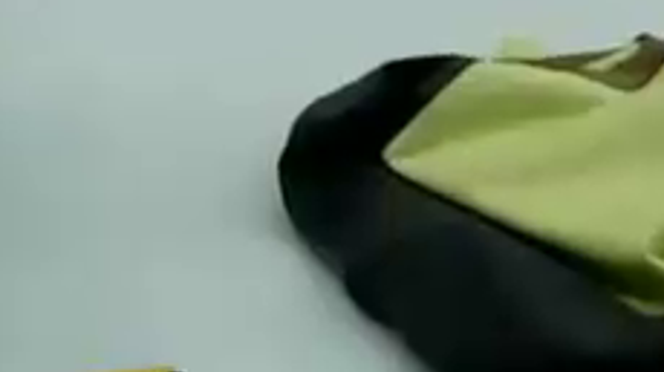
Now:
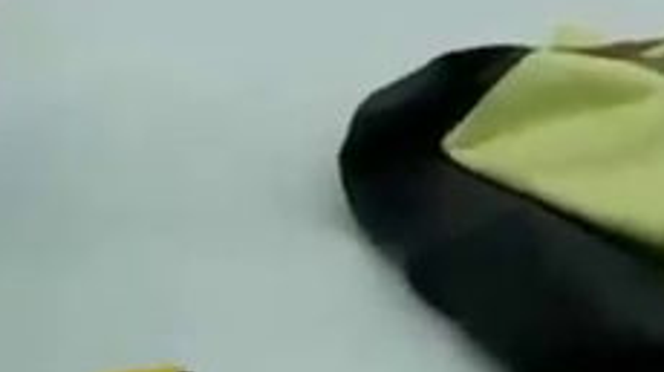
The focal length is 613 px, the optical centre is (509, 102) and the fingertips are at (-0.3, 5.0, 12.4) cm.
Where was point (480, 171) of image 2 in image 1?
[420, 182]
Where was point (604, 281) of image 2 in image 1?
[544, 294]
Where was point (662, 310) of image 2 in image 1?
[601, 324]
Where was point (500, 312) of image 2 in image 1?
[439, 325]
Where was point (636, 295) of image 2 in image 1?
[575, 309]
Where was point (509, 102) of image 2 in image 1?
[451, 112]
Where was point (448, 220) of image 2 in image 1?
[386, 231]
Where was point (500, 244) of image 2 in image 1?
[441, 256]
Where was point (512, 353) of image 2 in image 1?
[450, 366]
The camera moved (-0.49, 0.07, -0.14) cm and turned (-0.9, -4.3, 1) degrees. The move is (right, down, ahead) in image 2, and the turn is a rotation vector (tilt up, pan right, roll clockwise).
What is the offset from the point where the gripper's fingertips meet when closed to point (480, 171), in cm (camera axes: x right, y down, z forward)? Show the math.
In image 1: (420, 182)
Lens distortion: too large to triangulate
Depth ≈ 25.4 cm
Right of the camera = (x - centre x) * depth / focal length = (480 - 509) * 25.4 / 613 = -1.2 cm
Down from the camera = (y - centre y) * depth / focal length = (171 - 102) * 25.4 / 613 = 2.9 cm
From the fingertips = (right, down, depth) - fingertips = (-1.2, 2.9, 25.4) - (-0.3, 5.0, 12.4) = (-0.9, -2.1, 13.0) cm
Would closing now pinch that exact spot? no
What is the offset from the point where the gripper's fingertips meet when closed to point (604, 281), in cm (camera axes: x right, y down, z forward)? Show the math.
In image 1: (544, 294)
Lens distortion: too large to triangulate
Depth ≈ 20.7 cm
Right of the camera ≈ 3.3 cm
Down from the camera ≈ 6.3 cm
From the fingertips = (right, down, depth) - fingertips = (3.3, 6.3, 20.7) - (-0.3, 5.0, 12.4) = (3.6, 1.3, 8.3) cm
Would closing now pinch that exact spot? no
